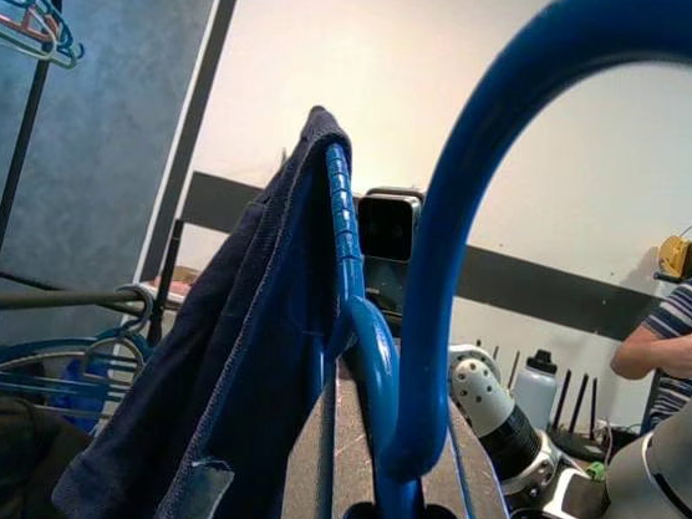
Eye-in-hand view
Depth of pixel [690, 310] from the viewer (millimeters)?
Roughly 1208mm
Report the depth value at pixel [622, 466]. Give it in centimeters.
Roughly 33.3cm
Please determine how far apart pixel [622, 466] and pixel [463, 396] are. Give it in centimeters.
Roughly 10.9cm
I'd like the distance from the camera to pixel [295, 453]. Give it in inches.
Roughly 2.8in
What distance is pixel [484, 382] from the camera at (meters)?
Roughly 0.372m
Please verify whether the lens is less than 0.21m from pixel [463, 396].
No
